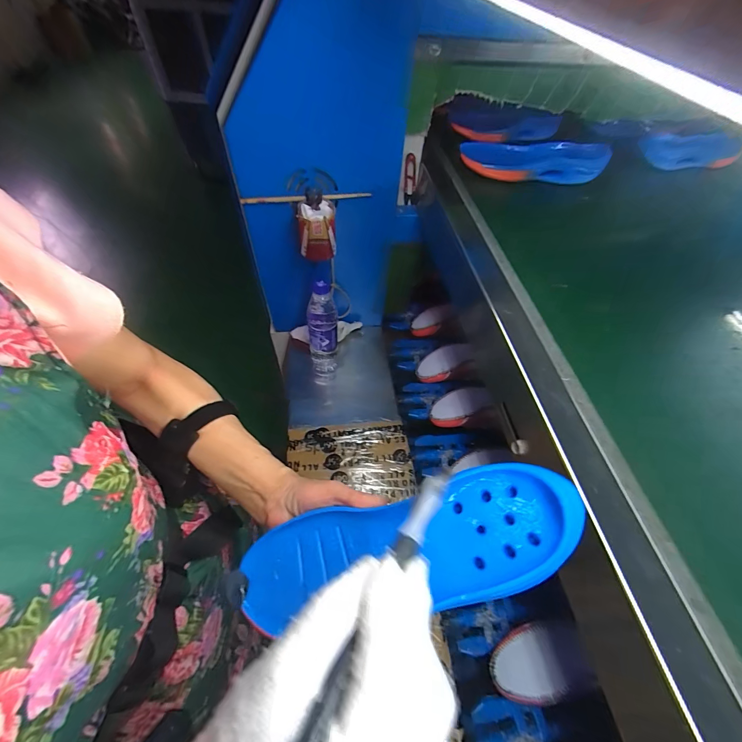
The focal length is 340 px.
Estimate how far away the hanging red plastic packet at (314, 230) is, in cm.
60.0
